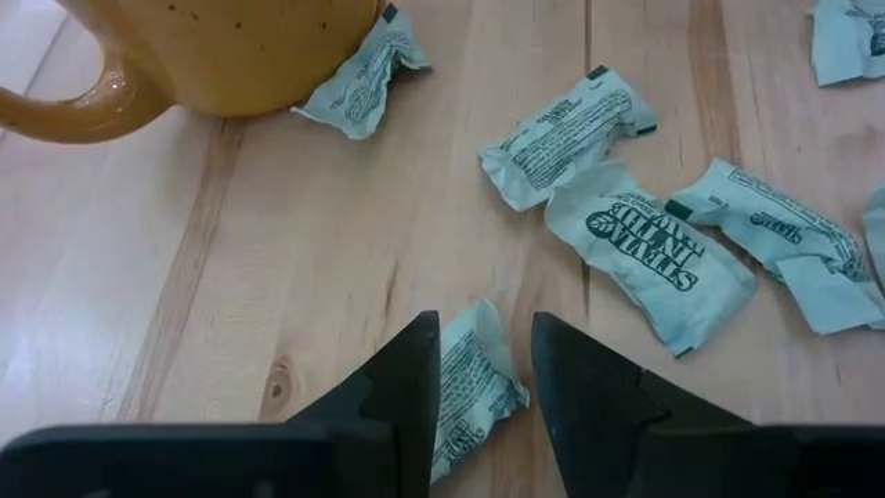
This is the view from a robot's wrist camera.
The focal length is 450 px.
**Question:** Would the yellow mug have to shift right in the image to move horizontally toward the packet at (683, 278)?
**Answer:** yes

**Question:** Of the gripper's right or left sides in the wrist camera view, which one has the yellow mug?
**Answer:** left

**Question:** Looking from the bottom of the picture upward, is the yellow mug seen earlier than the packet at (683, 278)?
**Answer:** no

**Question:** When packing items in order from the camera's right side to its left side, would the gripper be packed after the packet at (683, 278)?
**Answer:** yes

